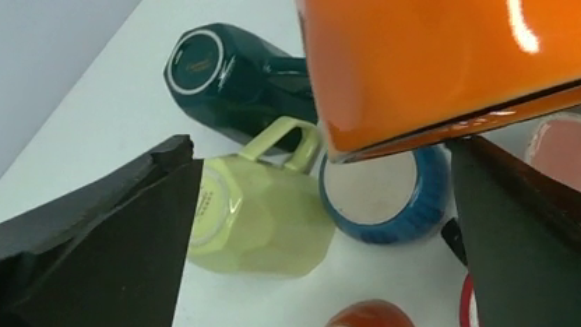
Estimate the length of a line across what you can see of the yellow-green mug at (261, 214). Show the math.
Actual size ≈ 9.5 cm
Edge pixels: (258, 272), (267, 127)
Size in pixels = sqrt((267 - 258)^2 + (272 - 127)^2) = 145 px
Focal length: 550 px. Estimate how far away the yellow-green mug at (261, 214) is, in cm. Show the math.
Distance = focal length * actual size / size in pixels = 550 * 9.5 / 145 = 36.0 cm
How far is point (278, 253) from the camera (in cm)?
35.8
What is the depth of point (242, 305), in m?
0.421
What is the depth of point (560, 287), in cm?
8.0
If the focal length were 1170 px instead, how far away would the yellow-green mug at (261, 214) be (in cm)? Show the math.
Distance = focal length * actual size / size in pixels = 1170 * 9.5 / 145 = 76.7 cm
